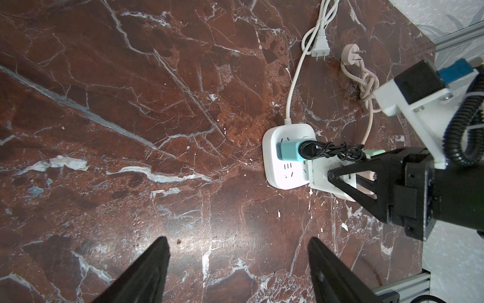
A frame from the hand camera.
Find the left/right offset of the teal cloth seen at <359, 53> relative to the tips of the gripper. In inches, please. No teal cloth in view, so I can't say.
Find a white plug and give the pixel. <320, 174>
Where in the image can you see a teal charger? <289, 154>
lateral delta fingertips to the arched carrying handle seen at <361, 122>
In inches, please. The camera can't see the arched carrying handle from here.
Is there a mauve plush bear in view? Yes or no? No
